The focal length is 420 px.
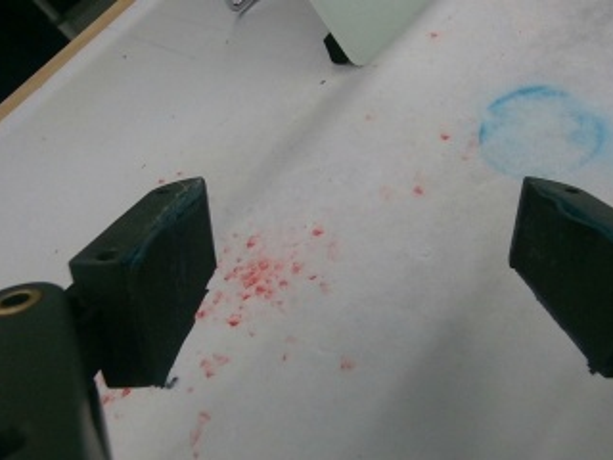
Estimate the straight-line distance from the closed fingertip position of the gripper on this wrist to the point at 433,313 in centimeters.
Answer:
5.7

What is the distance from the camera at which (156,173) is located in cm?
24.8

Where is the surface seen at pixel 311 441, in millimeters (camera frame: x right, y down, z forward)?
(2, 70, 136)

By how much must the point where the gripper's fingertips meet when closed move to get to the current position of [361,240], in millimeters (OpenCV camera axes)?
(9, 9, 61)

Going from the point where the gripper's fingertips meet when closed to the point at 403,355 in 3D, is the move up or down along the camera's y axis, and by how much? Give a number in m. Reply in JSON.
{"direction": "down", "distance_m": 0.047}

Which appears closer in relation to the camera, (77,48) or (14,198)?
(14,198)

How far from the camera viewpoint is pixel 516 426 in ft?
0.38

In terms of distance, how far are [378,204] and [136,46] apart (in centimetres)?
28.0

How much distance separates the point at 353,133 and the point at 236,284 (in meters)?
0.09

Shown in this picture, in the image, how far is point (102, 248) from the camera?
0.08 m

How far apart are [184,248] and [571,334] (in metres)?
0.09

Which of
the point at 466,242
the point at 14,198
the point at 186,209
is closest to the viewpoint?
the point at 186,209

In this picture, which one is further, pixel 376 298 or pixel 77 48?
pixel 77 48

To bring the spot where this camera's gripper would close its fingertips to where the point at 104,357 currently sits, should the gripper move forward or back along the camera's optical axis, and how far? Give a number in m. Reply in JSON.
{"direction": "back", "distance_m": 0.028}

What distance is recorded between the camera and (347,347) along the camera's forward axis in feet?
0.48

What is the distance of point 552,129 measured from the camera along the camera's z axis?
157 mm

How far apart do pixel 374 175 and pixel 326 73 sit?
0.08 metres

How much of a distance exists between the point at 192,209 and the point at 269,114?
0.15 m

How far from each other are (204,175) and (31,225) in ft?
0.41

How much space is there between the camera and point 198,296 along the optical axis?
102 mm

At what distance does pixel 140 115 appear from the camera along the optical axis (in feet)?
0.95

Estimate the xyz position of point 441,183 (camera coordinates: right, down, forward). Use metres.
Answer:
(0.055, -0.019, 0.166)

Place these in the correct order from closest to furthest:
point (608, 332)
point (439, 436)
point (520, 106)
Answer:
point (608, 332) → point (439, 436) → point (520, 106)

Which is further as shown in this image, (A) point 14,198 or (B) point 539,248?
(A) point 14,198

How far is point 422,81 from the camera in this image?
19.9 centimetres

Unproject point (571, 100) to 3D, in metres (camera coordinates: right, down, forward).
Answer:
(0.108, -0.053, 0.160)

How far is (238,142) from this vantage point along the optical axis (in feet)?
0.76
